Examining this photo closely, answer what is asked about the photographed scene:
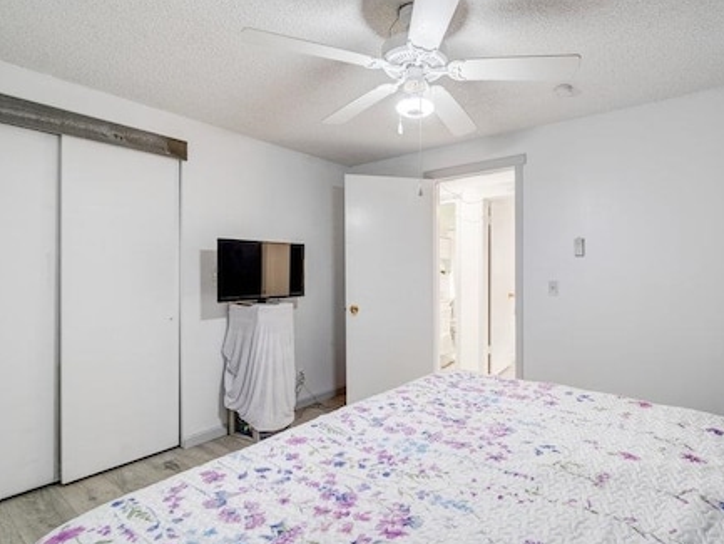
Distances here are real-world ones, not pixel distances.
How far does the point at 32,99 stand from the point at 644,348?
3.81 meters

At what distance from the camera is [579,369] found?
2599 mm

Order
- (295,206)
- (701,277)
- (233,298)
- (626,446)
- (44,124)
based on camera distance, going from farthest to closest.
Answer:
(295,206) > (233,298) > (44,124) > (701,277) > (626,446)

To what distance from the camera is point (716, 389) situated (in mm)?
2030

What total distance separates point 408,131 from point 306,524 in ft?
8.80

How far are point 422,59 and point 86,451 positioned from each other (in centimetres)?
282

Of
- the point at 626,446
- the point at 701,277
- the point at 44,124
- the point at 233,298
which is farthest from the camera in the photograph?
the point at 233,298

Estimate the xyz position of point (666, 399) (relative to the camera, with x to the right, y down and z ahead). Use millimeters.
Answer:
(1901, 793, 2207)

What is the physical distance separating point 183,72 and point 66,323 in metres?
1.54

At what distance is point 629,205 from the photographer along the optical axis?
2359mm

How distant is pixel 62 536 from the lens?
3.57 feet

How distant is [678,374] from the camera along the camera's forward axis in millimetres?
2171

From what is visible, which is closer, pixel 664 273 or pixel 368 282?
pixel 664 273

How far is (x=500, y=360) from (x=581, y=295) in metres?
2.14

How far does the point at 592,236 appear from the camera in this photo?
2529 millimetres

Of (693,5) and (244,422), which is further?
(244,422)

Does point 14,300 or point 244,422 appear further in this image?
point 244,422

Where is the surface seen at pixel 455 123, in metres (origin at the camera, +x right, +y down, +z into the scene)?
(0.50, -0.76, 1.99)

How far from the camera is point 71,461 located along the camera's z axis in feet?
8.51

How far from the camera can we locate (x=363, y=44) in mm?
1844

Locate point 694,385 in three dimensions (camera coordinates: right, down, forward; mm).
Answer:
(2010, 688, 2108)

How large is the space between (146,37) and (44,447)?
2.24 meters

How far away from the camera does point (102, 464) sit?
8.91 feet
